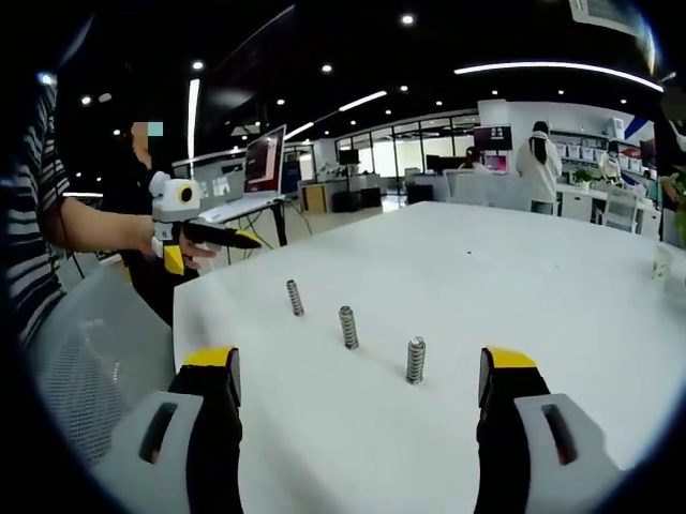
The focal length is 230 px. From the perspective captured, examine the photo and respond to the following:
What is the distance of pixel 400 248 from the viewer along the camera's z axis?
1.856 ft

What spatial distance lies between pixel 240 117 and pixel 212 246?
488.1 cm

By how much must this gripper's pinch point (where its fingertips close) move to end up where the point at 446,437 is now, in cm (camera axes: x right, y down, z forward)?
(7.4, 8.9, 0.3)

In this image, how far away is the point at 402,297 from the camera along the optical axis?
352 mm

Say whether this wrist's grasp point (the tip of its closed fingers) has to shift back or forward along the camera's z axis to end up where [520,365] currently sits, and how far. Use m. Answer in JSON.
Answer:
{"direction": "back", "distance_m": 0.029}

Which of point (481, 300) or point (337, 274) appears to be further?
point (337, 274)

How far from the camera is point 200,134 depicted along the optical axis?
12.085 feet

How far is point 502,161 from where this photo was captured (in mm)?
2871

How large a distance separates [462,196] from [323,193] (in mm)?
4317

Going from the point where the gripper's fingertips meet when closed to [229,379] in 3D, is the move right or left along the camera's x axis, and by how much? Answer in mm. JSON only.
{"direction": "left", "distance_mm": 72}

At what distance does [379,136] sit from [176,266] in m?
6.034

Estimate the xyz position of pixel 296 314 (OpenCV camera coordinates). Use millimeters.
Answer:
(-87, 95, 340)

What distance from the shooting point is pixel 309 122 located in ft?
16.156

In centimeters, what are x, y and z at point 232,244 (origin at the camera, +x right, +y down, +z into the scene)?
(-18.9, -1.5, 32.3)

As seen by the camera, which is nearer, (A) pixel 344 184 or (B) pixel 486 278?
(B) pixel 486 278

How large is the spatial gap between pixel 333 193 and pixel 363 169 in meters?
1.169

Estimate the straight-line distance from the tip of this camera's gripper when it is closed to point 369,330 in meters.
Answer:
0.168

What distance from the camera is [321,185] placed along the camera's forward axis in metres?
5.092

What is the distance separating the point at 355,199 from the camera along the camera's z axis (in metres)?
5.072

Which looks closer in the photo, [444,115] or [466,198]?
[466,198]

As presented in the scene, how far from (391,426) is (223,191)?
227.95 inches

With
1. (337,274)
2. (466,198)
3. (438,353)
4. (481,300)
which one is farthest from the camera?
(466,198)

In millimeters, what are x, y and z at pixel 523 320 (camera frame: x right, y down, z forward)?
(235, 92, 236)

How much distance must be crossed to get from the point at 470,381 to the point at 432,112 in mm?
6155

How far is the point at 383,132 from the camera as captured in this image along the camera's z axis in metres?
5.259

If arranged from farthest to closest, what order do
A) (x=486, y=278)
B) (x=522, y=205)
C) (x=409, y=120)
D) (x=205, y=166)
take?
(x=409, y=120) > (x=205, y=166) > (x=522, y=205) > (x=486, y=278)

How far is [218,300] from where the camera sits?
0.408 m
